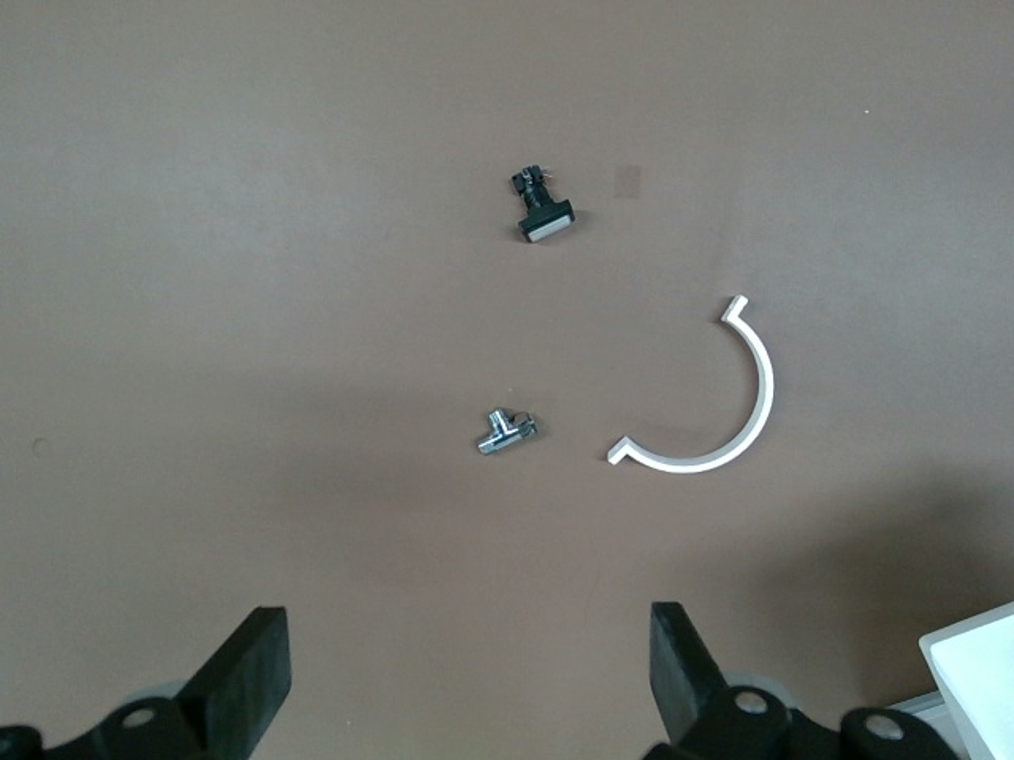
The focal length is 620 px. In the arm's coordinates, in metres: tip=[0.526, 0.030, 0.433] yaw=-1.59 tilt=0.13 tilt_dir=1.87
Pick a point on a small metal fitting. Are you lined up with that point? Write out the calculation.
Small metal fitting: at (509, 428)
Where the gripper would land: (559, 391)
Error right in the picture ~ -0.046 m
Error up in the picture ~ -0.033 m
Picture right, in the arm's axes = (cos(yaw), sin(yaw)) = (cos(-1.59), sin(-1.59)) = (-0.019, -1.000)
Picture up, in the arm's axes = (-sin(yaw), cos(yaw)) = (1.000, -0.019)
Move = error right * picture right + error up * picture up = -0.046 * (-0.019, -1.000) + (-0.033) * (1.000, -0.019) = (-0.032, 0.047) m
New position = tip + move = (0.526, 0.030) + (-0.032, 0.047) = (0.494, 0.077) m
Distance to move = sqrt((-0.032)**2 + 0.047**2) = 0.057 m
Lined up (within 0.02 m)? 0.057 >= 0.02, so no
